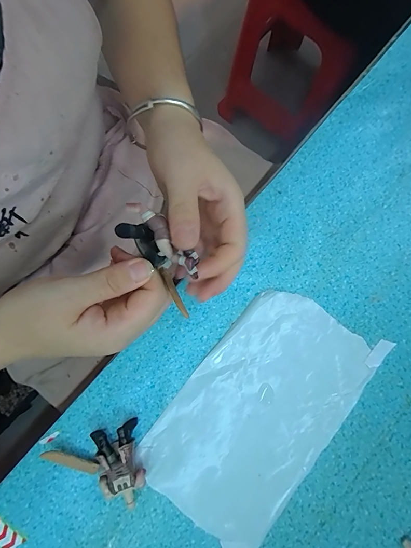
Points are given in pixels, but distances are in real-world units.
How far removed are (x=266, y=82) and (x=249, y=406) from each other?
4.024 feet

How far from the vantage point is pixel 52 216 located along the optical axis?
0.288 m

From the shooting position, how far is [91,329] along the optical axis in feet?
0.618

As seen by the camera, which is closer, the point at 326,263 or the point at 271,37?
the point at 326,263

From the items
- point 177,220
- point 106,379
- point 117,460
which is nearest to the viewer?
point 177,220

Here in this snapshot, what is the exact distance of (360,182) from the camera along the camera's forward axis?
0.970 ft

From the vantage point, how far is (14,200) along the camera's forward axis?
0.758 ft

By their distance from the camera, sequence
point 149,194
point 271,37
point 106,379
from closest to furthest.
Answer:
point 106,379
point 149,194
point 271,37

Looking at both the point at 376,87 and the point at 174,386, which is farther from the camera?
the point at 376,87

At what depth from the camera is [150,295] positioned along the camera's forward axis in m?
0.204

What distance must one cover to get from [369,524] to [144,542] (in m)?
0.176

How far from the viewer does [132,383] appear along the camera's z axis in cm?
26.7

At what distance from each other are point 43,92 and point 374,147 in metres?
0.287

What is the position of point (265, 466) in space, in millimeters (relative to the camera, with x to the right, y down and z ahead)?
(48, 155, 250)

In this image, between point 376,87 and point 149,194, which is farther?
point 149,194

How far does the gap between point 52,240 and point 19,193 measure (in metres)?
0.073

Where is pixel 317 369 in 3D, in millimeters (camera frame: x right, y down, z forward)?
(95, 81, 264)

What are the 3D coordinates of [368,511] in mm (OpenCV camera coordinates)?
(128, 186, 244)

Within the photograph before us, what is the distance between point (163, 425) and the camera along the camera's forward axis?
0.259 m

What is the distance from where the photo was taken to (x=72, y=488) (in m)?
0.250

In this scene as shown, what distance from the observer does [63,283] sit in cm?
18.2

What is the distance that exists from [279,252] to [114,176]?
0.658ft

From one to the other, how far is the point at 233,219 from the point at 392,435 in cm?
21.9
